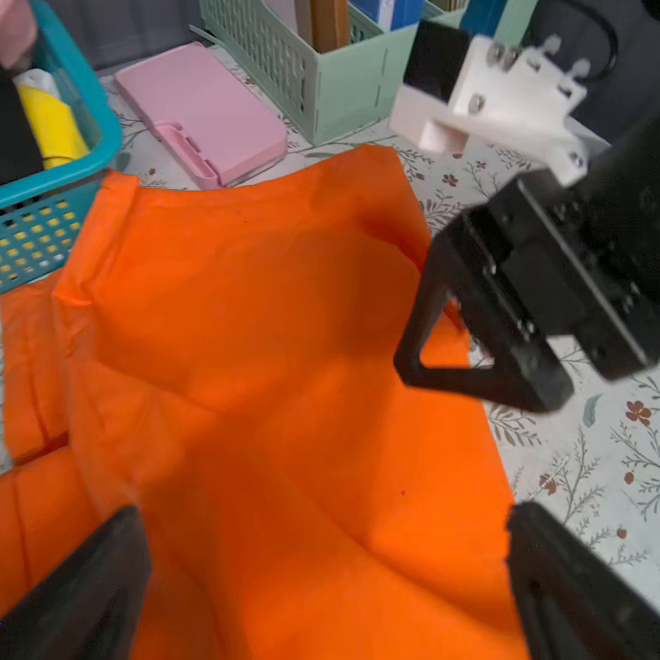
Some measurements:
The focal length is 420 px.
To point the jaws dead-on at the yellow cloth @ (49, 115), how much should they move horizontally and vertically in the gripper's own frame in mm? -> left by 179 mm; up by 59 mm
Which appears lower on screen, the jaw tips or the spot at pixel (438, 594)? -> the spot at pixel (438, 594)
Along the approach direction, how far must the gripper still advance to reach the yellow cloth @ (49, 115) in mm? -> 228 mm
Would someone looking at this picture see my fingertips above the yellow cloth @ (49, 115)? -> no
